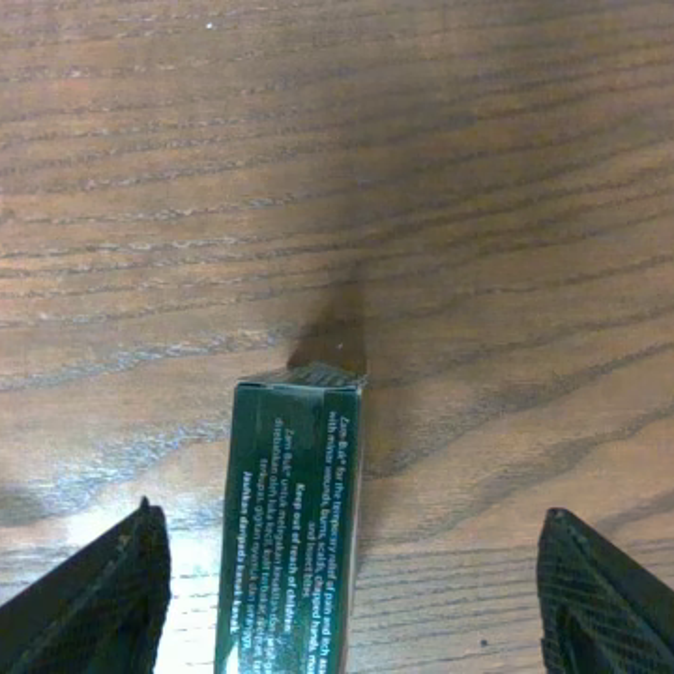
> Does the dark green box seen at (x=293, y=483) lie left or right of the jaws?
Left, as far as I can tell.
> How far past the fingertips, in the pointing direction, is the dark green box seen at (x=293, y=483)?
Roughly 0.7 in.
